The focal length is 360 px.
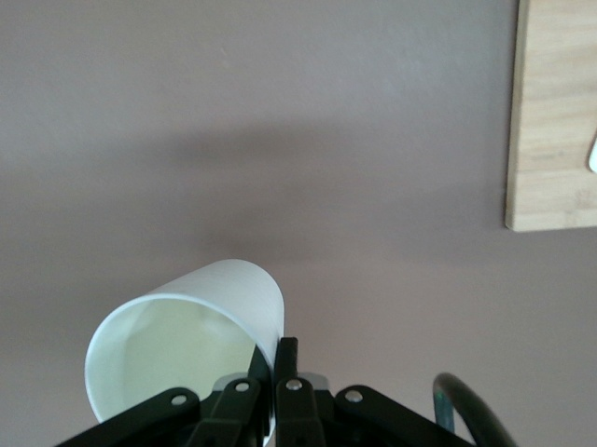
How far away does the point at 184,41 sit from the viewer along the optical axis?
0.297m

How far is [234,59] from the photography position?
0.982 ft

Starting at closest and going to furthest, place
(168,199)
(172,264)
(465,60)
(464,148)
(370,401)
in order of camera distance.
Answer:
(370,401) < (465,60) < (464,148) < (168,199) < (172,264)

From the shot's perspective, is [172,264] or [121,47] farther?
[172,264]

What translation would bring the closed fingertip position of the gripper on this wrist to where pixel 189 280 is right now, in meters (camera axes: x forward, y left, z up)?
(0.007, 0.042, 0.033)

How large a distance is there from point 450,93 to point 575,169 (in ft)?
0.408

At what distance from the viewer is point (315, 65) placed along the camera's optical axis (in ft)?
0.977

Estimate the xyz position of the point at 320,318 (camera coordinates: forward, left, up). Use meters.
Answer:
(0.375, -0.020, -0.098)

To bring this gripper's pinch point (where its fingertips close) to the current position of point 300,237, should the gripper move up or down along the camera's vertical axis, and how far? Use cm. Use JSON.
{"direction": "up", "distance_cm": 4.8}

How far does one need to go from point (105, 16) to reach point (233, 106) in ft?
0.410

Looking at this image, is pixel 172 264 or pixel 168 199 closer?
pixel 168 199

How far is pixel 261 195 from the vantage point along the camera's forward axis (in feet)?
1.102

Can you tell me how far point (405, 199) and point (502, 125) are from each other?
10.1 centimetres

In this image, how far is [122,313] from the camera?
0.478 ft

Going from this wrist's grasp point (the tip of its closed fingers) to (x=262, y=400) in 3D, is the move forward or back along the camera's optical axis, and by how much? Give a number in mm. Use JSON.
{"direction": "back", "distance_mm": 42}

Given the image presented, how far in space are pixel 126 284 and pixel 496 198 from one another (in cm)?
37.3

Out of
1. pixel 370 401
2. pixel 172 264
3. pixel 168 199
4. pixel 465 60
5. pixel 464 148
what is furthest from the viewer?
pixel 172 264

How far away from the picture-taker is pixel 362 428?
0.100 meters

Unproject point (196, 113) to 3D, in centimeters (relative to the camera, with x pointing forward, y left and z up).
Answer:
(31.5, 9.1, 9.8)

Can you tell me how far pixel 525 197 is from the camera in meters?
0.311

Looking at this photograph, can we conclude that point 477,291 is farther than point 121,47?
Yes

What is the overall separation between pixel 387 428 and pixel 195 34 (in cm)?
31.1

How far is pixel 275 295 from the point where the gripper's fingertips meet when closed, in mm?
44

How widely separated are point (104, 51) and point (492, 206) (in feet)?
1.198

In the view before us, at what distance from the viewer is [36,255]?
1.211 feet

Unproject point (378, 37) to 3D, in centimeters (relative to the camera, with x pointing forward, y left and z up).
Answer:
(28.8, -6.2, 15.1)

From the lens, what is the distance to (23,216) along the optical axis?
35.6 cm
